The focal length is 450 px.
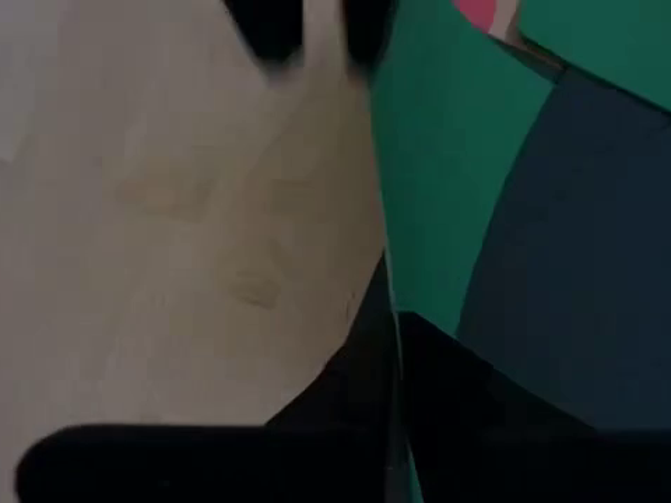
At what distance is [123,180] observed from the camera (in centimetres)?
21.3

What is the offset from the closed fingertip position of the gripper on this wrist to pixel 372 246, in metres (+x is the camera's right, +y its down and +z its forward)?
(0.004, -0.022, 0.113)

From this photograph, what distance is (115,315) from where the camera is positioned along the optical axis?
0.21m

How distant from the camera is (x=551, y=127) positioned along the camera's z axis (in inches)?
9.03

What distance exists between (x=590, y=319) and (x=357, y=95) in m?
0.17

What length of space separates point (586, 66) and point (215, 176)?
198 millimetres

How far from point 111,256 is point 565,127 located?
233 mm

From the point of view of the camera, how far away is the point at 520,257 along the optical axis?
0.740ft

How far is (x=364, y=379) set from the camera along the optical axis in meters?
0.07

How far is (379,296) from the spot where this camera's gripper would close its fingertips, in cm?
11.2

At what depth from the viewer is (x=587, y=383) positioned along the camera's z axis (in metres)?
0.23

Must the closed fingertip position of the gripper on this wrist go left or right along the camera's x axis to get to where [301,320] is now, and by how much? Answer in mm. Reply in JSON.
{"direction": "left", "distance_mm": 30}

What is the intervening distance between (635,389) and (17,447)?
299mm

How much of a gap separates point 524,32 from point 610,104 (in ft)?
0.19

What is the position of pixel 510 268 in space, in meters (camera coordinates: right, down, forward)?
(0.088, 0.009, 0.225)

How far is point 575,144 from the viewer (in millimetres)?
230

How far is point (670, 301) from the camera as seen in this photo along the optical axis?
0.761 ft

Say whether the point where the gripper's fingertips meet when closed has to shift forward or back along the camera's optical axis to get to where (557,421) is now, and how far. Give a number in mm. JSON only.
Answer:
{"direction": "back", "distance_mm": 51}

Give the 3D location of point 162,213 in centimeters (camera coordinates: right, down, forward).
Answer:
(-8.0, -1.8, 21.4)

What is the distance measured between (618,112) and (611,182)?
3.7 cm

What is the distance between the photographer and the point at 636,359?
229mm

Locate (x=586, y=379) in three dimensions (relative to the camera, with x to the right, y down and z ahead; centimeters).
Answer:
(12.9, 6.6, 22.6)
